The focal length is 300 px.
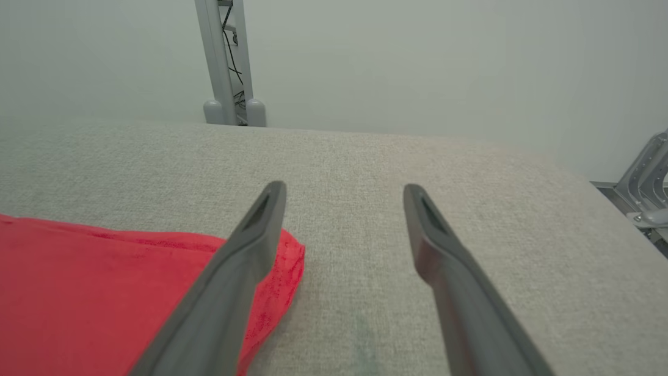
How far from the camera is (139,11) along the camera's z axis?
1.757 feet

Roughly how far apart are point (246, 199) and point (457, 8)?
0.532 metres

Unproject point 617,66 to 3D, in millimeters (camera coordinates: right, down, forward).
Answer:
(581, -250, 562)

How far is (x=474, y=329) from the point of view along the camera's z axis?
0.193 ft

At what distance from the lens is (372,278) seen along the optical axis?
0.555 ft

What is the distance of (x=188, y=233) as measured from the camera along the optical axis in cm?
18.0

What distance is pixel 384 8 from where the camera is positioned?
1.743 ft

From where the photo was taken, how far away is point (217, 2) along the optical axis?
1.795ft

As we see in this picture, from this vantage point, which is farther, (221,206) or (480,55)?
(480,55)

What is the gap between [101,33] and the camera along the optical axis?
1.824 feet

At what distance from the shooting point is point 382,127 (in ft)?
2.180

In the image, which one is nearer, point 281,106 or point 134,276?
point 134,276

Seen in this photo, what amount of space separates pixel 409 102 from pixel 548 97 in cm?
30.0

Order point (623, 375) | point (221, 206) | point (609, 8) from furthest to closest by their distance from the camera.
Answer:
point (609, 8), point (221, 206), point (623, 375)

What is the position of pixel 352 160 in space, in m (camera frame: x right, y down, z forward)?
(0.018, -0.026, 0.271)

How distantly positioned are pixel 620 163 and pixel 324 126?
75.6cm

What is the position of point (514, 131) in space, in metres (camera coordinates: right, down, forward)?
(0.416, -0.131, 0.658)

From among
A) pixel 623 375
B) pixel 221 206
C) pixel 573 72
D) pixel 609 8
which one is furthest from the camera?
pixel 573 72

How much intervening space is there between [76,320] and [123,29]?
0.599 meters

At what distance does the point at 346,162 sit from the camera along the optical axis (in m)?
0.266

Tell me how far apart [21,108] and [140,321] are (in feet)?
2.600

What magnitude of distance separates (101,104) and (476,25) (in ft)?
2.512

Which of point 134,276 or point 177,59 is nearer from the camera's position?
point 134,276
